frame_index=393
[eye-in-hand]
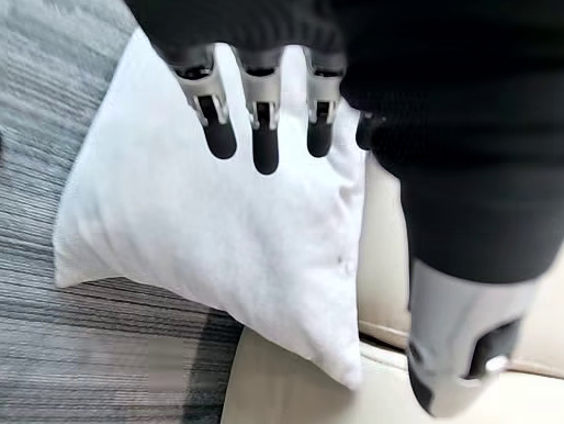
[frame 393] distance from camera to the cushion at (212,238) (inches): 11.2
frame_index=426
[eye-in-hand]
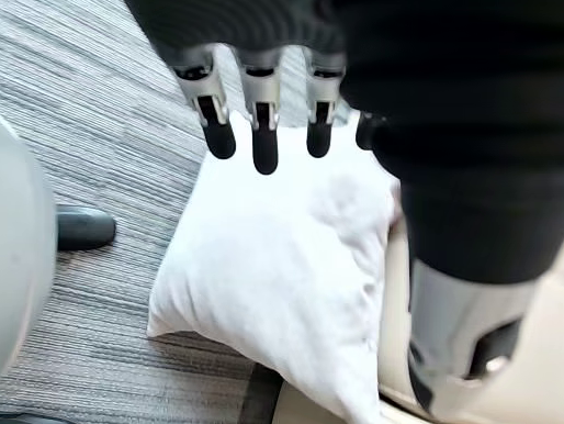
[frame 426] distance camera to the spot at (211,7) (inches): 2.8
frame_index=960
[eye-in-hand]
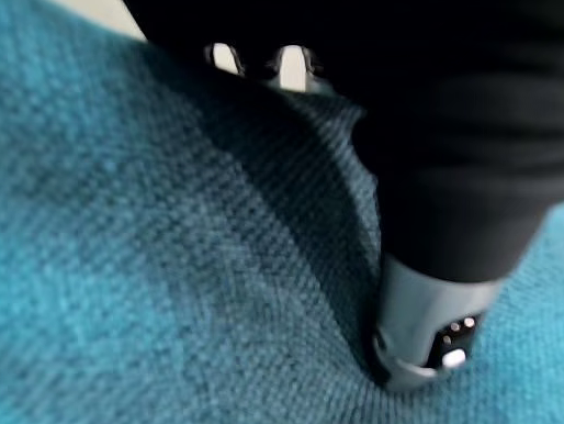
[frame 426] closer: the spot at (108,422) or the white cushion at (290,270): white cushion at (290,270)
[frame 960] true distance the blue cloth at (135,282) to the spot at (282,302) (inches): 1.4
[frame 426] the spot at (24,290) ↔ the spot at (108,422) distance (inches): 16.8
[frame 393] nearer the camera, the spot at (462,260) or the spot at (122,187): spot at (462,260)
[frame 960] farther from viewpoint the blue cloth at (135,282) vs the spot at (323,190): spot at (323,190)
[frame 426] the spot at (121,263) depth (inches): 22.1
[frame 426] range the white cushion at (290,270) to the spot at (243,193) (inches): 5.4
